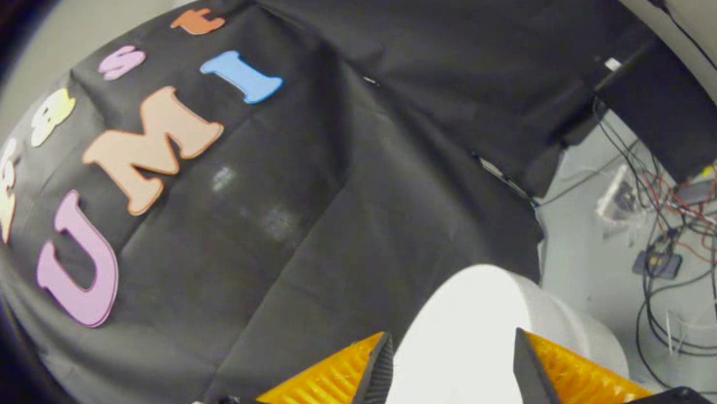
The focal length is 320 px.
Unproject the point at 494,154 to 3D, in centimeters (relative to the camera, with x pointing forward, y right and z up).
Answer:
(106.7, 48.3, 20.3)

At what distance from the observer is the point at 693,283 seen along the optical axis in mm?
275

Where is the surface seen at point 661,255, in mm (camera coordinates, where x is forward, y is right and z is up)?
(379, 546, -114)

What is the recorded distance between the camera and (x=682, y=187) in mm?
391

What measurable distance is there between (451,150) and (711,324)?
966mm

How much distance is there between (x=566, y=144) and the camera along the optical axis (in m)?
1.024

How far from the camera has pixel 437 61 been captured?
3.169 feet

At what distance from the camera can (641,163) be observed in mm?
565

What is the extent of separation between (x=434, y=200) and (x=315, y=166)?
14.39 inches

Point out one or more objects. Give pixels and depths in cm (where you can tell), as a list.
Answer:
- white toilet lid (465,367)
- black panel (669,111): 35.1 cm
- pale floor (581,270): 61.2 cm
- small electronic box (657,263): 38.1 cm

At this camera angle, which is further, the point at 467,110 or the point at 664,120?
the point at 467,110

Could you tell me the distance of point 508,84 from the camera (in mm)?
931

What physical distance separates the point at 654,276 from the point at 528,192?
0.762 meters

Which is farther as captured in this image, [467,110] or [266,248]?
[467,110]

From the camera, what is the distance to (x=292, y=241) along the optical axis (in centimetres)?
77.9

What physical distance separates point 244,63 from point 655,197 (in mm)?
1273

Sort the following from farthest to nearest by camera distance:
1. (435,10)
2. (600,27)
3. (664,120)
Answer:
(435,10), (600,27), (664,120)

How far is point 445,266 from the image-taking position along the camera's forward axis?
0.866 m
